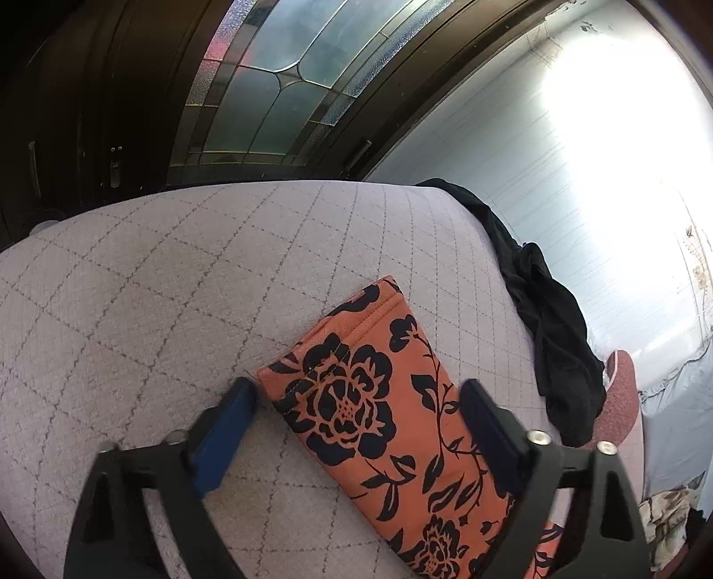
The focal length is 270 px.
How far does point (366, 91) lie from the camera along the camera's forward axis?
49.0cm

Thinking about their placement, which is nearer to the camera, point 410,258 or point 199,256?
point 199,256

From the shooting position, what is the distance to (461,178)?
0.709 metres

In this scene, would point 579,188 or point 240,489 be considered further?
point 579,188

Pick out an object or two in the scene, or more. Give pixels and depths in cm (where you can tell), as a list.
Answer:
- black garment (548, 329): 35.6 cm
- cuff (351, 356): 15.3 cm
- stained-glass door (285, 89)

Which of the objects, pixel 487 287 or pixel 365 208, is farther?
pixel 487 287

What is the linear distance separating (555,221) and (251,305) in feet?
2.487

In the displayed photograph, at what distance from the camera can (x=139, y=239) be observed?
109 mm

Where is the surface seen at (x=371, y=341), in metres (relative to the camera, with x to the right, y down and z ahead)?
(0.008, 0.022, 0.166)

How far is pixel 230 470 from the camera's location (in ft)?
0.308

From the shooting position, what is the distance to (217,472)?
0.067m

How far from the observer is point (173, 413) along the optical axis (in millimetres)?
90

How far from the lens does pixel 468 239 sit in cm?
36.2

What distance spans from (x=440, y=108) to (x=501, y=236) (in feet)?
1.559

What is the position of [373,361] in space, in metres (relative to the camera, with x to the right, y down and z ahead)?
(0.010, 0.034, 0.160)

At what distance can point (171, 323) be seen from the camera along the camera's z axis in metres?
0.107

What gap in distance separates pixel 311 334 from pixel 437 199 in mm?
327

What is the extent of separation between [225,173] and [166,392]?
57.5 centimetres
